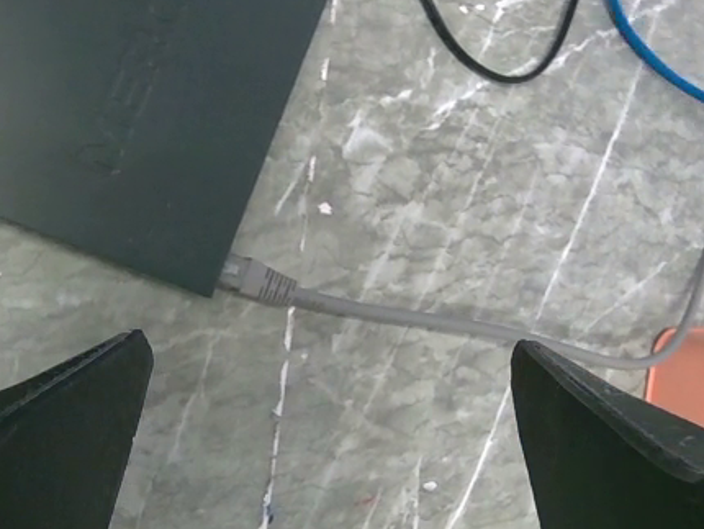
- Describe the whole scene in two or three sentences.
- A flat, dark rectangular object lies at the upper left of a grey marbled surface, with a grey network-style cable running from its corner toward the right. Parts of a black cable and a blue cable show at the top right, and an orange-pink object is partly in view at the right edge. Two dark gripper fingers reach in from the lower left and lower right.
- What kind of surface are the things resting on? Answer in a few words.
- A grey, marble-patterned surface
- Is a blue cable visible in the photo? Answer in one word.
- Yes
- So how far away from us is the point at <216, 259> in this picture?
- 216 millimeters.
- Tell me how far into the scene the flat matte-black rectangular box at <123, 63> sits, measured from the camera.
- 197 millimeters.
